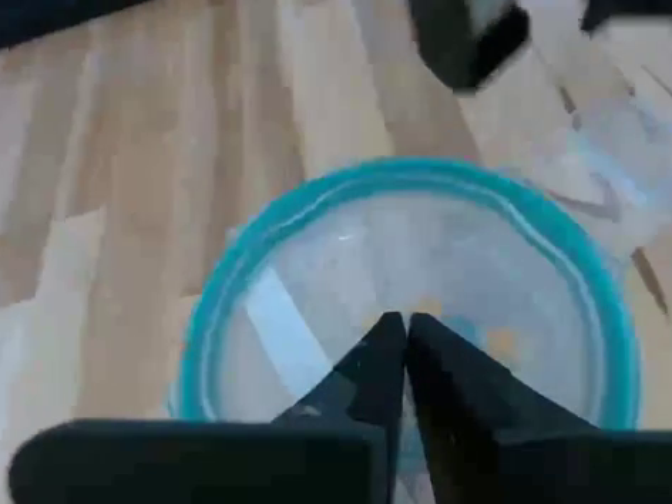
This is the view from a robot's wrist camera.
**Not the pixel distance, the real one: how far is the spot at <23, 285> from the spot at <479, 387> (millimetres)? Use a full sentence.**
The direct distance between the spot at <23, 285> and the spot at <479, 387> works out to 324 mm.

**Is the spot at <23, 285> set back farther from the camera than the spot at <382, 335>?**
yes

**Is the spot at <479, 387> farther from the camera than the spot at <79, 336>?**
no

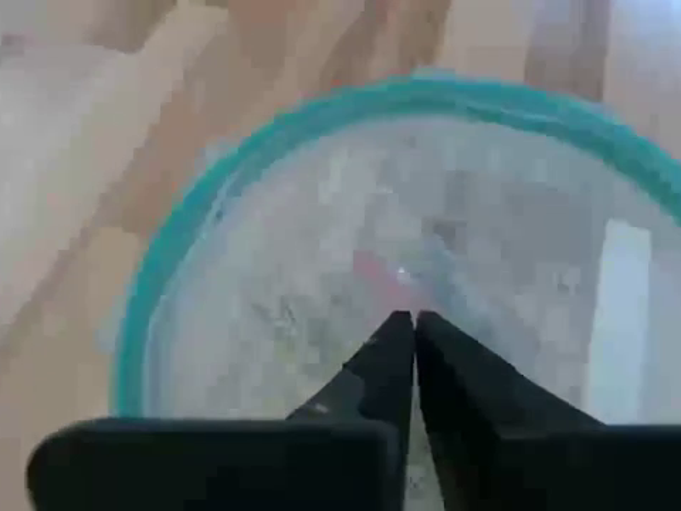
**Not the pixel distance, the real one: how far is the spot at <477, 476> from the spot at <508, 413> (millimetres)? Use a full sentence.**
The direct distance between the spot at <477, 476> and the spot at <508, 413> works out to 11 mm.

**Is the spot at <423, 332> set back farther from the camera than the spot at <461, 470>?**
yes

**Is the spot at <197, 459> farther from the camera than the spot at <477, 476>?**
no

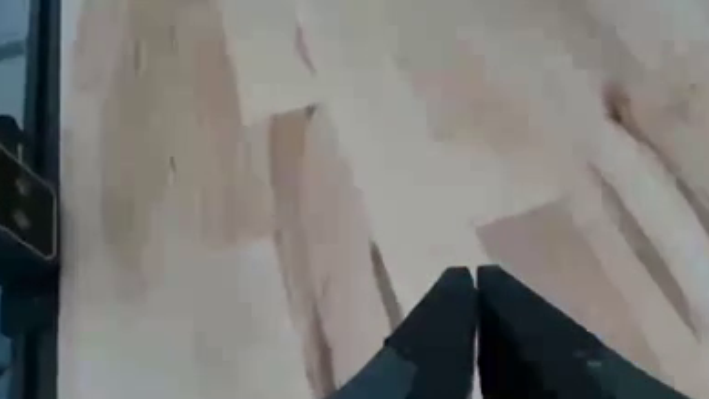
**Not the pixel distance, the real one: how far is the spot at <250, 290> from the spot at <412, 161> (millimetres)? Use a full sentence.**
The direct distance between the spot at <250, 290> and the spot at <412, 161> works out to 97 mm.

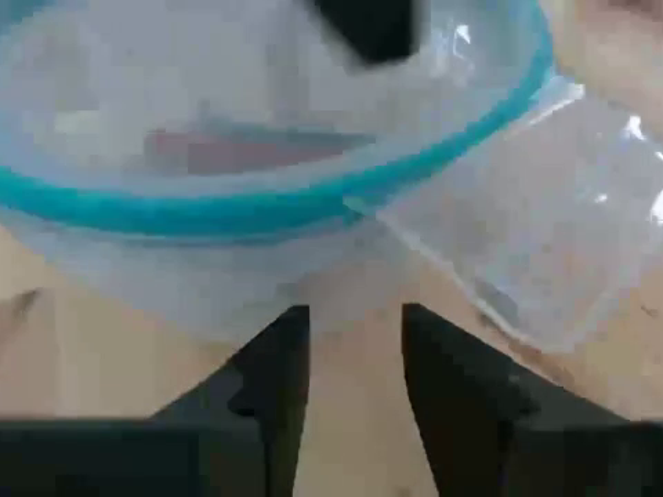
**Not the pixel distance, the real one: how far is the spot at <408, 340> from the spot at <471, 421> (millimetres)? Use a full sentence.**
The direct distance between the spot at <408, 340> and the spot at <471, 421> works out to 32 mm.

